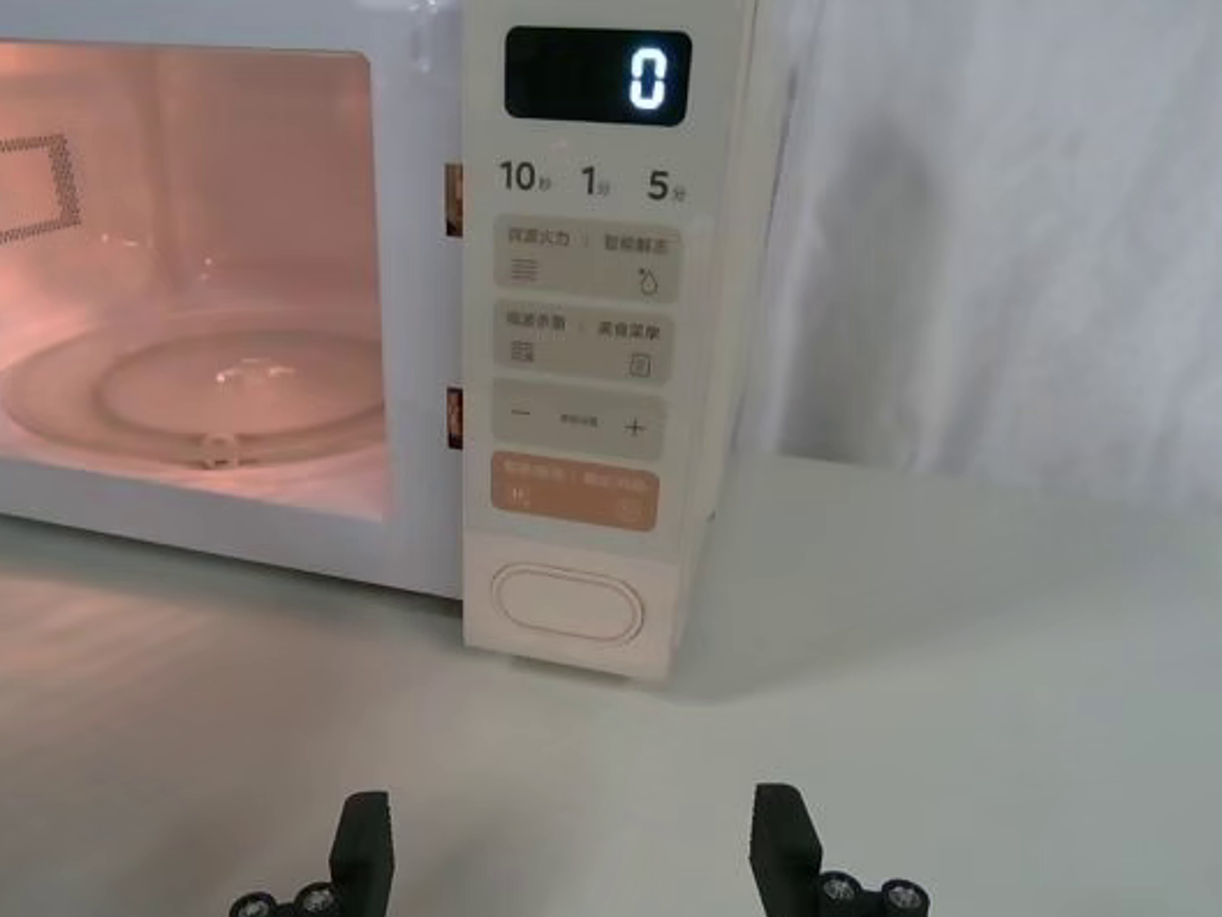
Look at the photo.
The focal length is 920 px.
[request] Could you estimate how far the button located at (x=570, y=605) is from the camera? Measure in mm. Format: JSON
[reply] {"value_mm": 340}
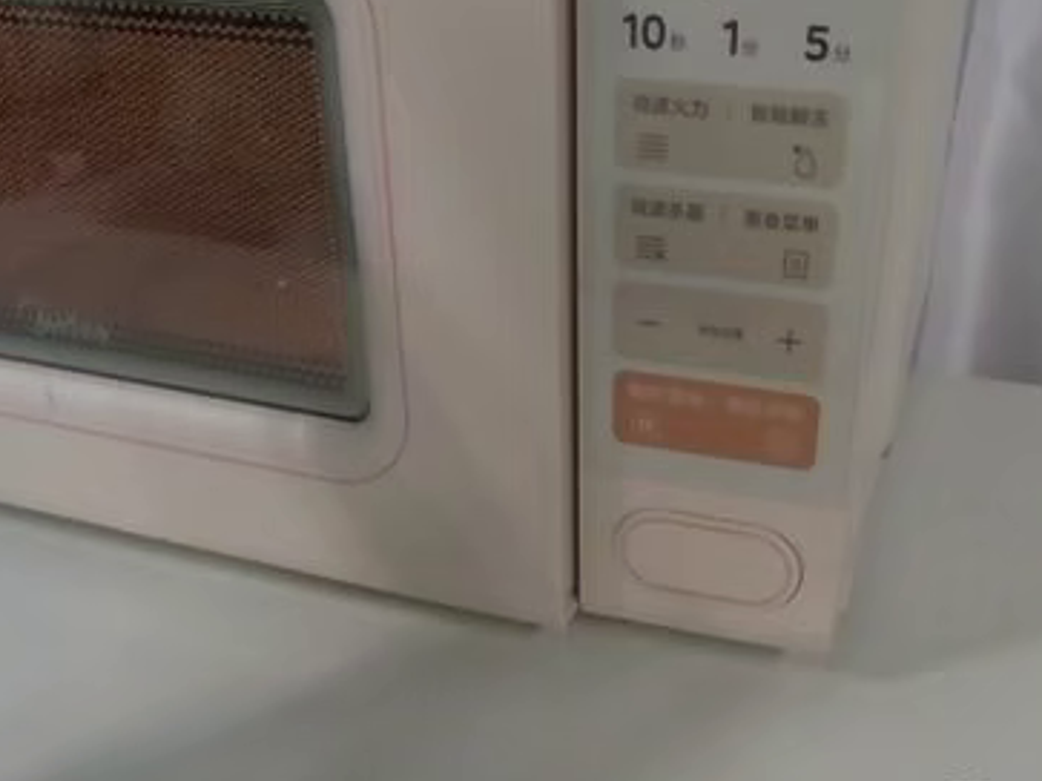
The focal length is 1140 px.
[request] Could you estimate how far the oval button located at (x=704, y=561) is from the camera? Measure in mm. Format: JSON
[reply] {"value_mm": 342}
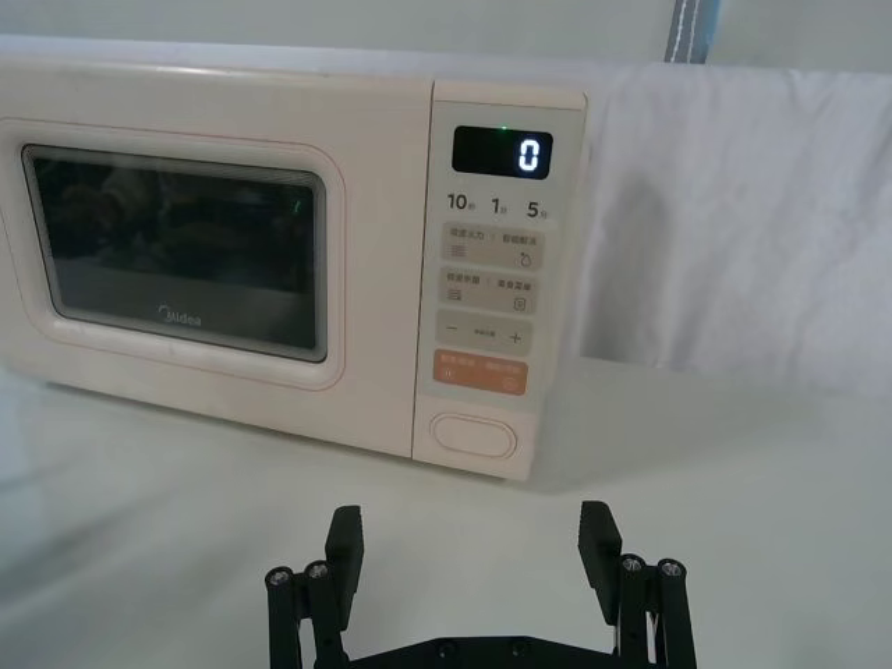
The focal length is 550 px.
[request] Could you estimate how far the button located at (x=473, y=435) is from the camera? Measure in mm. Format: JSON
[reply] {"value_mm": 361}
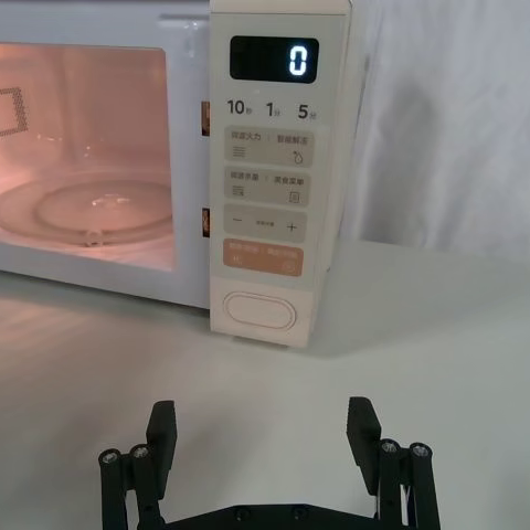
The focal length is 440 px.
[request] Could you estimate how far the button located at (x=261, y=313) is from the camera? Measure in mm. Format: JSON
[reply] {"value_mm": 340}
